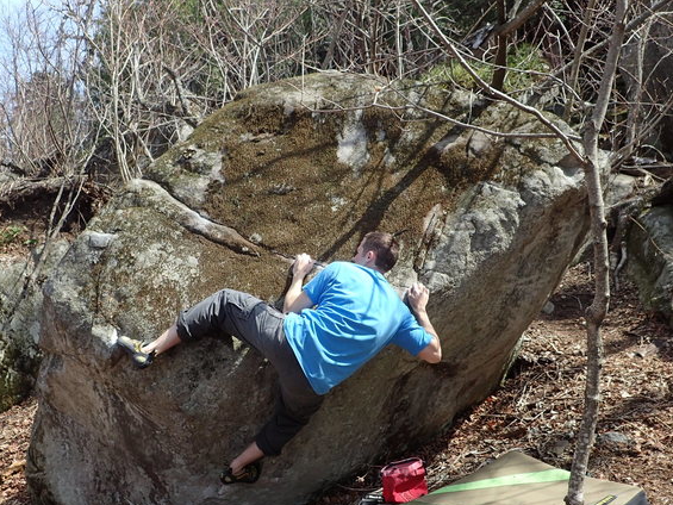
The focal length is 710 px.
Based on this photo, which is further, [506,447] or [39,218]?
[39,218]

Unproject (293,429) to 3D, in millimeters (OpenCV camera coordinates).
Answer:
(-250, 1033, 4121)

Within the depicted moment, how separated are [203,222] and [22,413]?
3910 mm

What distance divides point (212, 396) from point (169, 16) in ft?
25.7

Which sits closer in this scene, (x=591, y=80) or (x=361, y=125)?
(x=361, y=125)

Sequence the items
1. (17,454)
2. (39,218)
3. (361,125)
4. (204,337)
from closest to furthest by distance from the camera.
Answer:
(204,337) → (361,125) → (17,454) → (39,218)

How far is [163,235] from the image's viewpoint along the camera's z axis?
14.9 feet

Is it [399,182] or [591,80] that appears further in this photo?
[591,80]

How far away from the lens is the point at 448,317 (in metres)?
4.56

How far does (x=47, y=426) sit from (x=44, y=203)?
4.29 meters

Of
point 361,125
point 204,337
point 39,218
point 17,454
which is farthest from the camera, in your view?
point 39,218

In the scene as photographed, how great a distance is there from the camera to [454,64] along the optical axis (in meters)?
7.66

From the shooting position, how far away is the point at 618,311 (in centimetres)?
682

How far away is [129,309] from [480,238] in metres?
2.23

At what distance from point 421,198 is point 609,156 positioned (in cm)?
140

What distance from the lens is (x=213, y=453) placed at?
14.1 ft

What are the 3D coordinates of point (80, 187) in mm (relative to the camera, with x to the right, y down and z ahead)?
(-2963, -750, 8219)

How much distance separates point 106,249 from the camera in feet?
14.6

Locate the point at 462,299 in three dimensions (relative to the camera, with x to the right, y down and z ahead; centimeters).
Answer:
(80, 30, 457)

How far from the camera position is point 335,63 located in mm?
10169

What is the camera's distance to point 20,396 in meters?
7.42

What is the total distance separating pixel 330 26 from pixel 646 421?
683 cm

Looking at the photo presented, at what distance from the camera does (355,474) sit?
4.79 m
